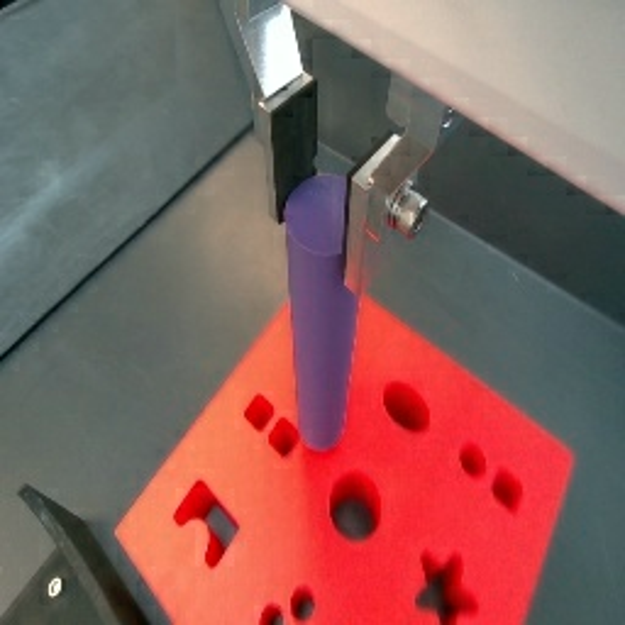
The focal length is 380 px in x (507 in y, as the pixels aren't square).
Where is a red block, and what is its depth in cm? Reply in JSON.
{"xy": [455, 494], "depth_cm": 25.6}
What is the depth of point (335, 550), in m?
0.243
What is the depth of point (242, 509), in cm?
25.7
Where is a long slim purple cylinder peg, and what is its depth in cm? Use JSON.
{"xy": [323, 311], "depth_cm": 15.5}
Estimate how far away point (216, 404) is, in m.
0.292
